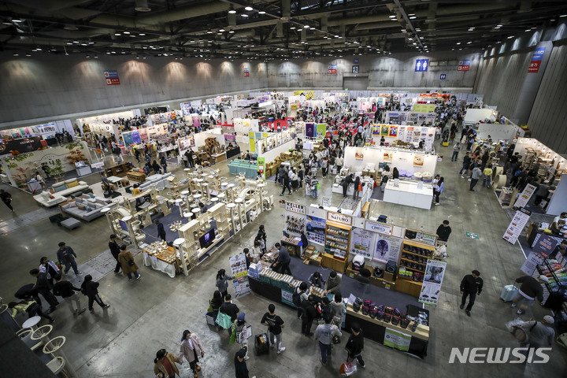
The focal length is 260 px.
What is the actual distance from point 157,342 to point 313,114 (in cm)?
3129

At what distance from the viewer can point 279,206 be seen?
1345 centimetres

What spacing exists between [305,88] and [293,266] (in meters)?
49.7

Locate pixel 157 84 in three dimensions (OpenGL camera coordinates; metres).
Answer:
(-17.71, 14.62, -36.28)

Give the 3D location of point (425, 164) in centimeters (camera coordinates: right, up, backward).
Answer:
(839, 146, -1529)

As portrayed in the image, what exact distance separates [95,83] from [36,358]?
119 feet

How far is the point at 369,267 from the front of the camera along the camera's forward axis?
28.1ft

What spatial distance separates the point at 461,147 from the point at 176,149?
24897mm

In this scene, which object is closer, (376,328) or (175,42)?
(376,328)

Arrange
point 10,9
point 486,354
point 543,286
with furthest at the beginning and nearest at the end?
point 10,9, point 543,286, point 486,354

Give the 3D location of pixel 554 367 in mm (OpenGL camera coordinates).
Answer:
(6118, -4023, -5840)

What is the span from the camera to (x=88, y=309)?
7.92 metres

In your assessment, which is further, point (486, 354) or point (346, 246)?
point (346, 246)

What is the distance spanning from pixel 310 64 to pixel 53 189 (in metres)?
47.3

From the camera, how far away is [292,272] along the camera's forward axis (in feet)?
29.5

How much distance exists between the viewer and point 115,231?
37.1ft

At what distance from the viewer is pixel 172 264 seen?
887 centimetres

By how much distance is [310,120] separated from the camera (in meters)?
32.0

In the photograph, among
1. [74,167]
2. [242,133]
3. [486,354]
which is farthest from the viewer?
[242,133]

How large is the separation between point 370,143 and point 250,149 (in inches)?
353

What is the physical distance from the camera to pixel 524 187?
1268 centimetres

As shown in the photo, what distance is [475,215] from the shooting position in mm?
12078

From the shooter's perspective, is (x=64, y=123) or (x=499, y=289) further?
(x=64, y=123)
